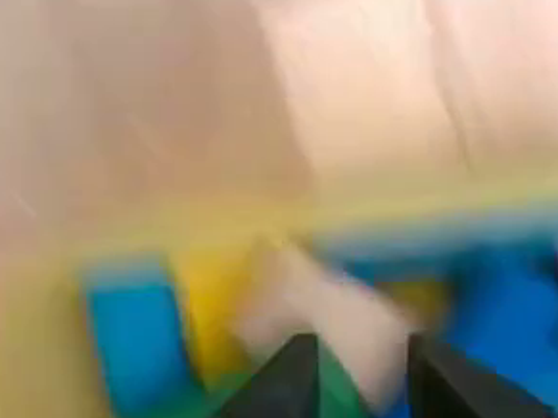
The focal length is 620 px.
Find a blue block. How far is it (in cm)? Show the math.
Position in the image: (131, 296)
Edge pixels: (124, 270), (153, 409)
Size in pixels = sqrt((153 - 124)**2 + (409 - 270)**2) = 142 px
Physical size ~ 4.3 cm
Depth = focal length * physical size / size in pixels = 620 * 4.3 / 142 = 18.8 cm
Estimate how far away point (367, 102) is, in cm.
18.0
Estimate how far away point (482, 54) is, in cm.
18.0
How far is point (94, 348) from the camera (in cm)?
19.7
